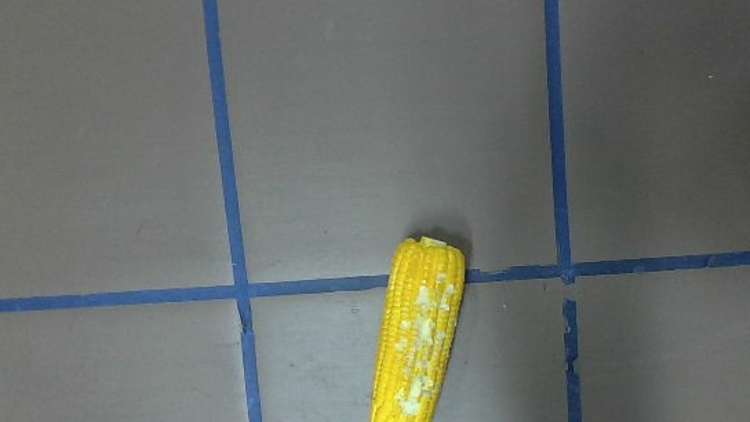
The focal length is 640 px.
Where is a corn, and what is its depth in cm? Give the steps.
Location: (428, 277)
Edge pixels: (376, 358), (444, 371)
Apparent size = √((444 - 376)² + (371 - 358)²) = 69 px
Physical size ≈ 4.7 cm
Distance = focal length · physical size / apparent size = 640 · 4.7 / 69 = 43.6 cm
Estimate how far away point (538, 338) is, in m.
0.474
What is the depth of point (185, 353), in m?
0.479
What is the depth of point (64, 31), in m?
0.454
